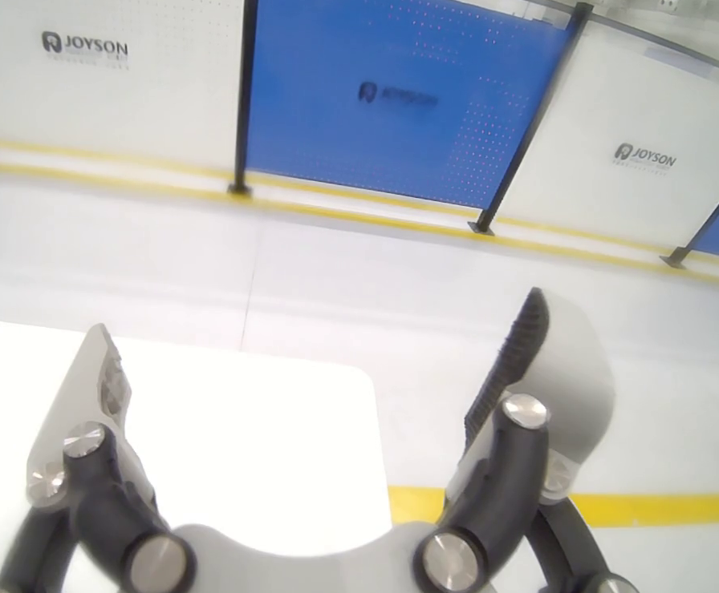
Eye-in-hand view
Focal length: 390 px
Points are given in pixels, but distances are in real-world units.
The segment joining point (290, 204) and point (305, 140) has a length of 0.34 metres.
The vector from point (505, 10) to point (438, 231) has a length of 1.04 metres.
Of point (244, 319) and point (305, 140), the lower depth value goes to point (244, 319).
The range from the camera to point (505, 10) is 1.76 metres.
